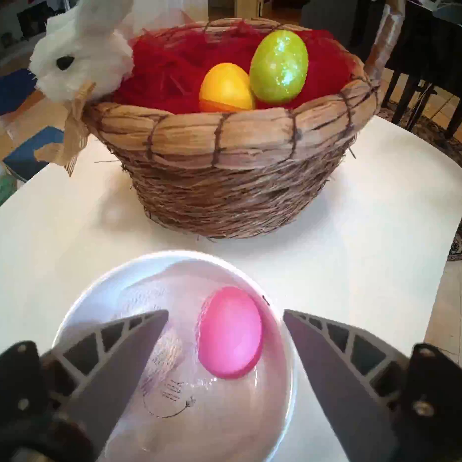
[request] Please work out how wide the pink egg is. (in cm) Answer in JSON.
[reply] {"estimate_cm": 3.6}
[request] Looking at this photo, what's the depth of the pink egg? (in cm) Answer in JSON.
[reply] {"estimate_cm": 12.9}
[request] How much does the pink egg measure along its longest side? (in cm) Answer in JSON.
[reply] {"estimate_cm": 5.1}
